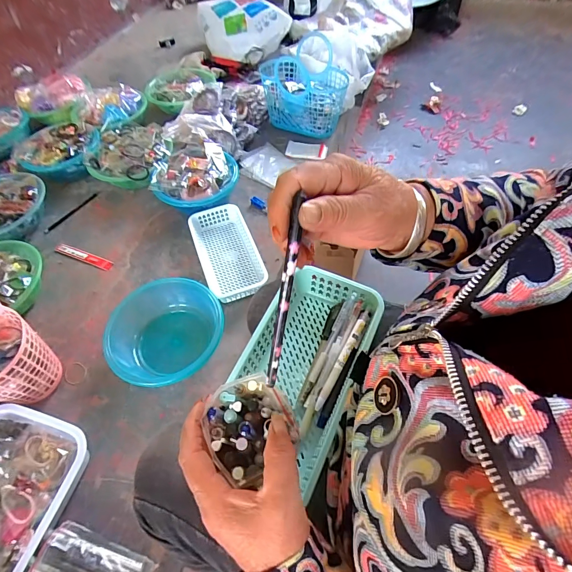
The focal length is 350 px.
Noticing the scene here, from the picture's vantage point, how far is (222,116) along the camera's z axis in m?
1.060

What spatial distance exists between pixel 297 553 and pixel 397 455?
0.092 meters

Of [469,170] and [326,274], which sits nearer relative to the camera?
[326,274]

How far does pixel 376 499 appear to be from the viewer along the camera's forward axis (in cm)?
20.1

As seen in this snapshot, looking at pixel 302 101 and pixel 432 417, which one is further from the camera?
pixel 302 101

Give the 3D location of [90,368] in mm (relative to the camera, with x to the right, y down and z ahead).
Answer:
(-400, 169, 710)

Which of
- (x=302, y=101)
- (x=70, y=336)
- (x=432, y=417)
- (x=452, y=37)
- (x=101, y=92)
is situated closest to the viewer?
(x=432, y=417)

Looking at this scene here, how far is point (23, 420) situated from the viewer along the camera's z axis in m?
0.596

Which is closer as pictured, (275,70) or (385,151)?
(275,70)

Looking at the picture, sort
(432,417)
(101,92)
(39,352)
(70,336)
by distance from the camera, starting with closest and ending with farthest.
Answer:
(432,417)
(39,352)
(70,336)
(101,92)

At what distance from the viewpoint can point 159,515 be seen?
0.374 m

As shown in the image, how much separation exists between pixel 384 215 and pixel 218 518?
0.230 metres

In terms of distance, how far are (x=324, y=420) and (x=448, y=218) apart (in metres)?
0.253

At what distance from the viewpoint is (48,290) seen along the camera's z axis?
2.725ft

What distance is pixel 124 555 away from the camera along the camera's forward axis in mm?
529

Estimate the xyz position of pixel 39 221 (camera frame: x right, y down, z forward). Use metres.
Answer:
(-0.676, -0.176, 0.951)

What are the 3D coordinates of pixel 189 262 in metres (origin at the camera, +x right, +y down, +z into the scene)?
(-0.238, -0.058, 0.860)

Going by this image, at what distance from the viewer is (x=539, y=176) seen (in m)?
0.338

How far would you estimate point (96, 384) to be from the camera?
69.4 cm

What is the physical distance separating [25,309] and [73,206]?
381 mm

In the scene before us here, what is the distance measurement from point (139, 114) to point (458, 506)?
55.15 inches

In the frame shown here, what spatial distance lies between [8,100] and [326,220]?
164.4cm

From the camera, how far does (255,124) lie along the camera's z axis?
1148mm
